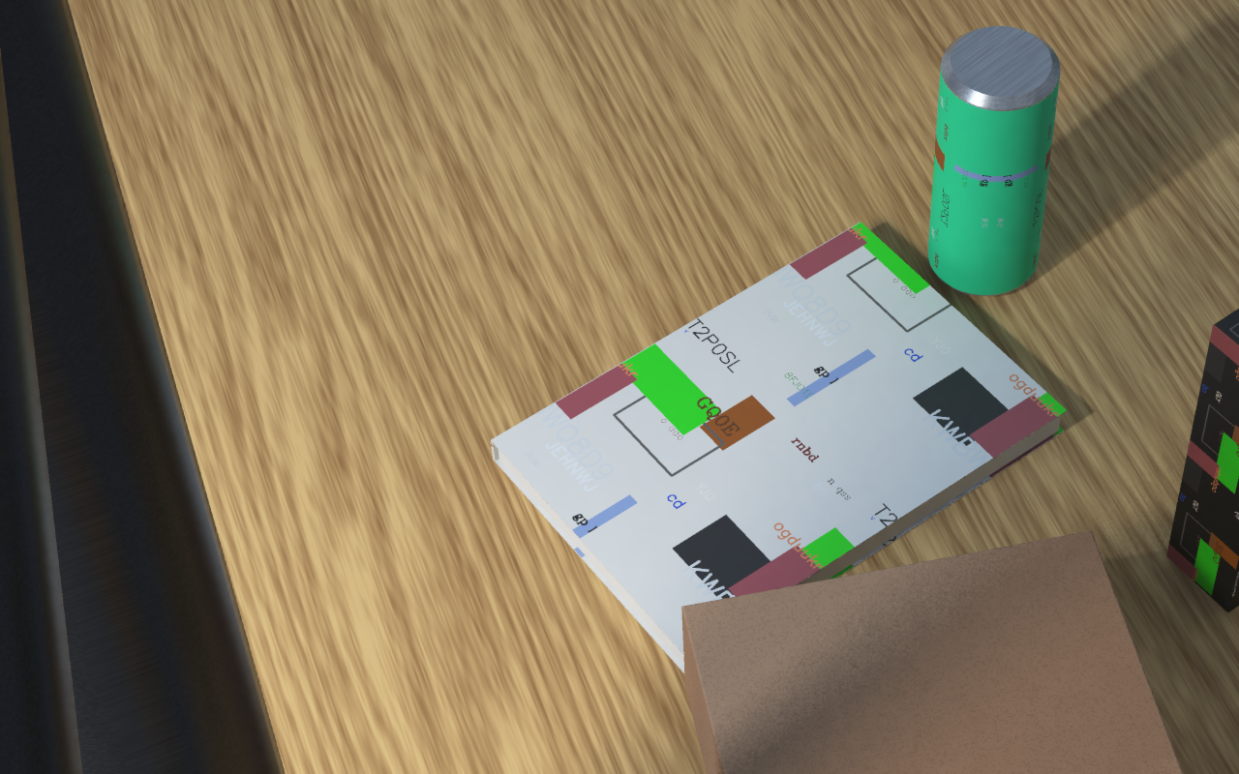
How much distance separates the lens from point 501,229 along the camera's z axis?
1.314 metres

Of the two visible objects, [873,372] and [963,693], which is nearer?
[963,693]

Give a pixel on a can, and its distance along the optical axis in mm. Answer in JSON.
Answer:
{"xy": [991, 159], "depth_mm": 1194}

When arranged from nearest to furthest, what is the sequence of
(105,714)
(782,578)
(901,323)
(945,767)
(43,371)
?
(43,371) < (105,714) < (945,767) < (782,578) < (901,323)

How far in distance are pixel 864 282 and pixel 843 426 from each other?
87mm

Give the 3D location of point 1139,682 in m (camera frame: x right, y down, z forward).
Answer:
(0.208, 0.118, 1.060)

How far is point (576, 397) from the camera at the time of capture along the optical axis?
1225 millimetres

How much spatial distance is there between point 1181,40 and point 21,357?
0.964 metres

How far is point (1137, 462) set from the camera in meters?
1.206

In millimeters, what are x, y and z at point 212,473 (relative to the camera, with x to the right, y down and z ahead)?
(-188, 40, 1226)

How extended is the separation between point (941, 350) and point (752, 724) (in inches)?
9.91

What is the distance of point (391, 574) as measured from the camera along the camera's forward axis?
1.186m

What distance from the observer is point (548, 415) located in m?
1.219

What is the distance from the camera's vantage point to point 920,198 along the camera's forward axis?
4.312ft

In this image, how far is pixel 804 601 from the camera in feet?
3.580

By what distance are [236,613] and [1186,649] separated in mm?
529

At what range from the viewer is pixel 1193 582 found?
3.820ft
